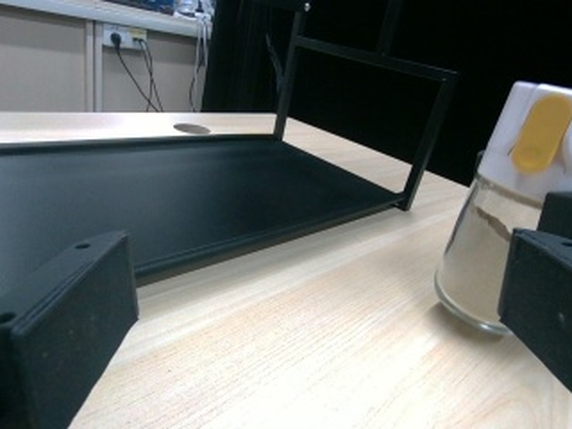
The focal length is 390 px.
Quick one: depth of pixel (506,118)? Tell me briefly.
The distance between the lens and pixel (506,118) is 18.1 centimetres.
Say whether pixel (235,65) sits closer to the lens than pixel (499,102) does.
No
For my depth test, please say which of pixel (249,195) and pixel (67,286) is the farther object. Tell me briefly.
Between pixel (249,195) and pixel (67,286), the one lying at greater depth is pixel (249,195).
Between pixel (176,16) and pixel (408,120), what's closest to the camera? Tell me briefly.
Between pixel (176,16) and pixel (408,120), the one more in the foreground is pixel (408,120).
Can you estimate how far pixel (67,286) is from pixel (499,102)? Tell me briefly.
distance from pixel (499,102) to pixel (67,286) is roughly 119.1 centimetres
